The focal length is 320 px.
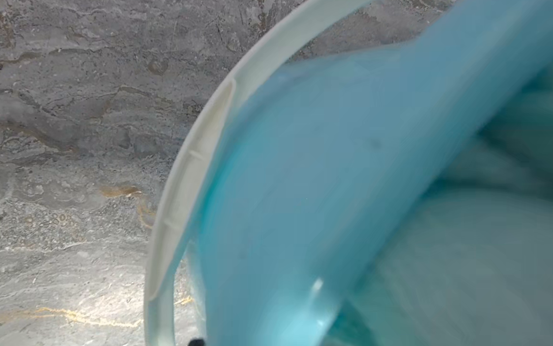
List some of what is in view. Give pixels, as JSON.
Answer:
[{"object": "round turquoise plastic bucket", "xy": [271, 205]}]

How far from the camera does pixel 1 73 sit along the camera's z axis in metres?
0.173

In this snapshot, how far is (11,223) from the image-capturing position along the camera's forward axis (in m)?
0.178

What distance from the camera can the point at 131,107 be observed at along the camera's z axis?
20.6 centimetres

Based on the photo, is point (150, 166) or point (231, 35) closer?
point (150, 166)

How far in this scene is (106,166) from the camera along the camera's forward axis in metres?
0.200

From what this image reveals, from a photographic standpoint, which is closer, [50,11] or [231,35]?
[50,11]

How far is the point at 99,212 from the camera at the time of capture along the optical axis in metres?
0.199

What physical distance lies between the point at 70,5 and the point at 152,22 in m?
0.051

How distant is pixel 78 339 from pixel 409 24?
359 millimetres

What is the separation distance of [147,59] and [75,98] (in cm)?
5.3

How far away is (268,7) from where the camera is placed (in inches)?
9.77

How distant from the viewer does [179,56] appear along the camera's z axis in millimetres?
220

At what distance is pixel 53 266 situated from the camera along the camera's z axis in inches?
7.42

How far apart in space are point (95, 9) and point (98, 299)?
0.180 metres

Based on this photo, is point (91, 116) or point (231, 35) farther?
point (231, 35)

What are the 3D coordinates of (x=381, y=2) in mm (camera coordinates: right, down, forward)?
(88, -138, 299)

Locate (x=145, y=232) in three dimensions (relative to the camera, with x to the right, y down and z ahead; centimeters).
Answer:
(-9.3, 3.9, 21.1)
